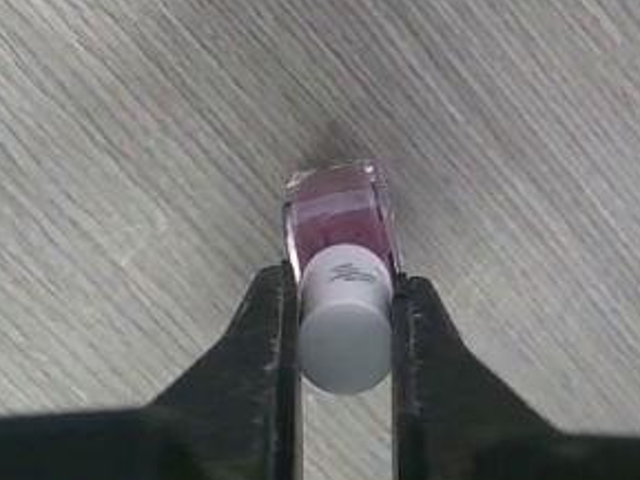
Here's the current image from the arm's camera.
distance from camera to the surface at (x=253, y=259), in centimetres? 19.7 cm.
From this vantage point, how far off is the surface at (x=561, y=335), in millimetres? 205 mm.
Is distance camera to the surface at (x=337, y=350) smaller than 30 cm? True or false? True.
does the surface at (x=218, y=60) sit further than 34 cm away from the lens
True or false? False.
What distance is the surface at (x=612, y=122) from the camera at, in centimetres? 19.1 cm.
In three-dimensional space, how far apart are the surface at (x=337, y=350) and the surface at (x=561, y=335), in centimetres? 9.3 cm.
